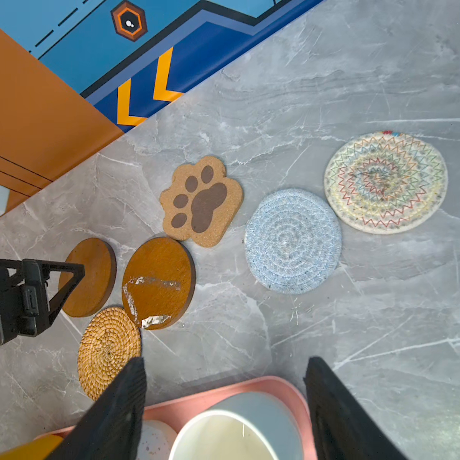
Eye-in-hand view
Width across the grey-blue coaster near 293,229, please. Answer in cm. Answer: Close to 10.1 cm.
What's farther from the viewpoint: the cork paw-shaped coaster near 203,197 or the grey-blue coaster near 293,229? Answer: Looks like the cork paw-shaped coaster.
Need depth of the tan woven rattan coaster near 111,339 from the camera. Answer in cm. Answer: 34.1 cm, roughly.
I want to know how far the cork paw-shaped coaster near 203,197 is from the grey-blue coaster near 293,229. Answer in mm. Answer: 127 mm
